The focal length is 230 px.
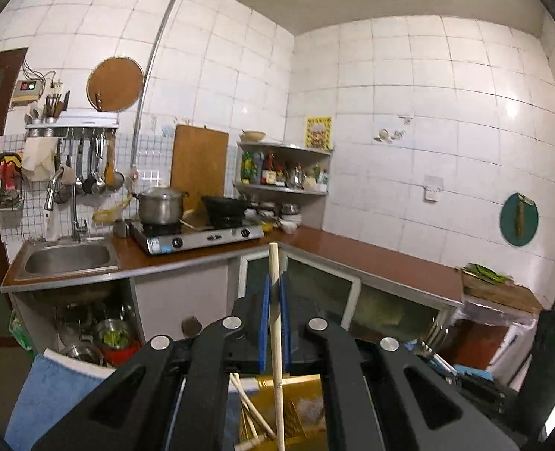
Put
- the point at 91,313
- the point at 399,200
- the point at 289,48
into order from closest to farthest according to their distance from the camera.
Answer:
the point at 91,313 → the point at 399,200 → the point at 289,48

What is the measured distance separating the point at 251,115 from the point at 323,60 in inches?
34.66

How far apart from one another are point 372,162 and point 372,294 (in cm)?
98.3

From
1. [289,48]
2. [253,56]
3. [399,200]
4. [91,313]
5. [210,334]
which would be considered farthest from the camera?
[289,48]

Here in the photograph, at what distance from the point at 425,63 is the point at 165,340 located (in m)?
1.99

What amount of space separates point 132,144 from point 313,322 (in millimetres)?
1460

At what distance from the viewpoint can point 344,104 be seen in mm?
1651

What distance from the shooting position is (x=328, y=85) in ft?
5.63

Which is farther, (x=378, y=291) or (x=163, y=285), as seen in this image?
(x=378, y=291)

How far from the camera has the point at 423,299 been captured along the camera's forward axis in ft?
2.87

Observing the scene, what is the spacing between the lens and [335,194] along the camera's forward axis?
5.922ft

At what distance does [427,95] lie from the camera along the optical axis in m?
1.19

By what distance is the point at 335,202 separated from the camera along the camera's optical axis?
5.940 feet

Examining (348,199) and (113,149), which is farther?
(348,199)

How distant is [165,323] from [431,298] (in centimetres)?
129.6

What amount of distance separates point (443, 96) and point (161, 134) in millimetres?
1941

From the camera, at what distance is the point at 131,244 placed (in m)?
1.03

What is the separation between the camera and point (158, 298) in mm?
947

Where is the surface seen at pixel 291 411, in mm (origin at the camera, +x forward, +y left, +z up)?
(264, -22, -281)

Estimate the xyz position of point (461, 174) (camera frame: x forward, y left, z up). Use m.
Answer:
(1.131, -1.219, 0.331)

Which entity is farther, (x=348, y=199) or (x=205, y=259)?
(x=348, y=199)

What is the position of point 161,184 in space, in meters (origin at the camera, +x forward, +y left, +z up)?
(1.341, 0.750, 0.267)

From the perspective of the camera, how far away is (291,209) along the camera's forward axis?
190.8 centimetres
